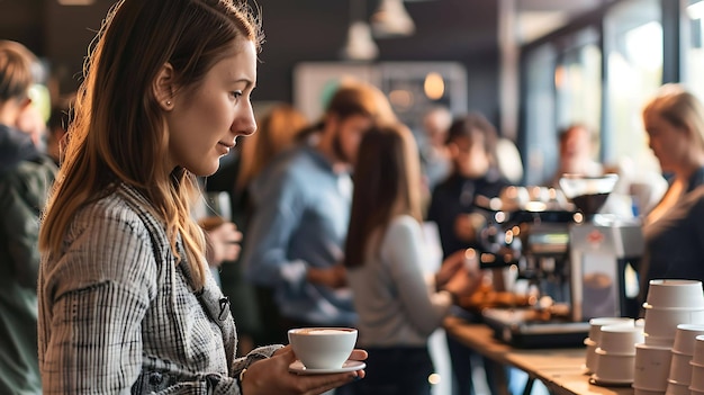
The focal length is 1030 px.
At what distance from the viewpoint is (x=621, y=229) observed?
10.8 ft

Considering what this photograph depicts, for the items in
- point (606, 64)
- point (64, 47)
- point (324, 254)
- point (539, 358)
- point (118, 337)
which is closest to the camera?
point (118, 337)

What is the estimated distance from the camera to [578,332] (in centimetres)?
335

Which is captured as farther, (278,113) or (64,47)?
(64,47)

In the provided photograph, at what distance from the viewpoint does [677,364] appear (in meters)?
2.16

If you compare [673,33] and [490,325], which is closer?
[490,325]

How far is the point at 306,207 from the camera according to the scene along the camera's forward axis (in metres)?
4.73

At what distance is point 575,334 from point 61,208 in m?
2.18

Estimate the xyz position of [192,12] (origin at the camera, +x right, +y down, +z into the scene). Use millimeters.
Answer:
(-251, -291, 1618)

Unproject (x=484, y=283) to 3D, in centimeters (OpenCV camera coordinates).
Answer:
(58, 38, 452)

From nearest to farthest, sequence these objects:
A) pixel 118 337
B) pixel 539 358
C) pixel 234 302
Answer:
pixel 118 337
pixel 539 358
pixel 234 302

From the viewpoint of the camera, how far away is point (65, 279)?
1.44 metres

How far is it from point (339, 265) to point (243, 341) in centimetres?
274

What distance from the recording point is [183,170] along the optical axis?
1735 millimetres

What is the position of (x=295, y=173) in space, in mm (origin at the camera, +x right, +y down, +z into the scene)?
(-260, -108, 4699)

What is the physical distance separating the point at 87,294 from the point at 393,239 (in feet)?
8.16

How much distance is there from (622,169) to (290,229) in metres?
1.76

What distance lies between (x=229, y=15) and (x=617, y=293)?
2.03 meters

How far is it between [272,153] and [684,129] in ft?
8.32

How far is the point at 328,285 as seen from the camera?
14.9 ft

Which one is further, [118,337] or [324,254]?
[324,254]

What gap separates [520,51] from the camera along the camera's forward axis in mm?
10656

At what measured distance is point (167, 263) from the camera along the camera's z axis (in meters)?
1.55
